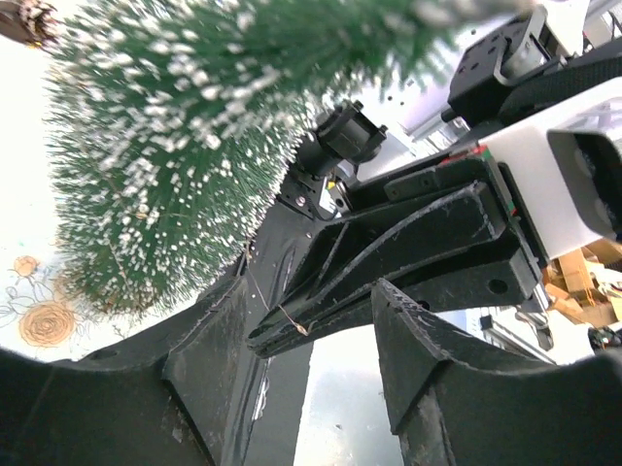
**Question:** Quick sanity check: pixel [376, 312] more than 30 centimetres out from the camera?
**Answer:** no

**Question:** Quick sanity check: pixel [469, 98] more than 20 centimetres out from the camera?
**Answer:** yes

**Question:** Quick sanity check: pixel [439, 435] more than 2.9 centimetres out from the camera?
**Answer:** yes

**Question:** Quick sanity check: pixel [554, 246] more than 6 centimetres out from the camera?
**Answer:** yes

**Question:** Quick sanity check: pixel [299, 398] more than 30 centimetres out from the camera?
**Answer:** yes

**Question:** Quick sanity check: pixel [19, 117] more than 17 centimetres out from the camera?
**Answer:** yes

